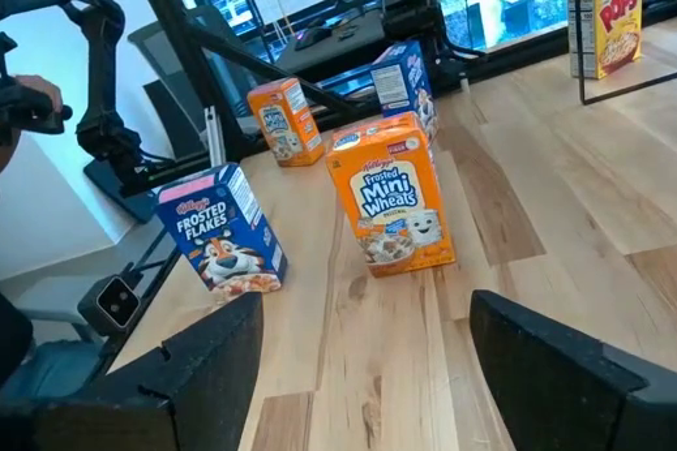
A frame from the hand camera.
Question: How far apart sideways are the gripper tips and the blue cereal box near [209, 213], and in what direction (centimeters)?
Answer: Left by 11.8 cm

Question: Do you need to move left to be aligned with the yellow cereal box near [380, 162]?
Answer: No

Question: How far is the yellow cereal box near [380, 162] beyond where the jaws currently end, along the gripper axis (centimeters)?
Answer: 21.3 cm

